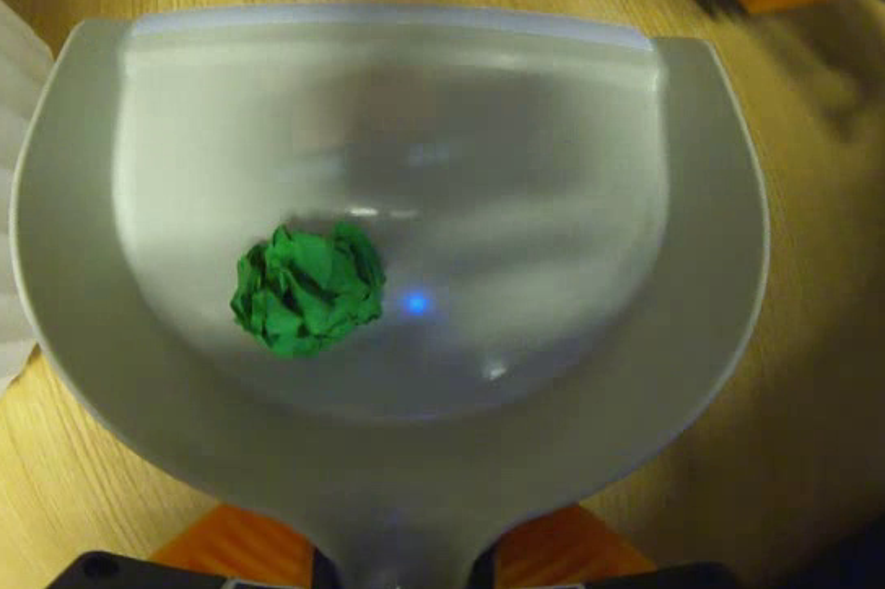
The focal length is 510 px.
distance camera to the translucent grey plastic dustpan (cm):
15.8
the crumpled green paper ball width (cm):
4.8
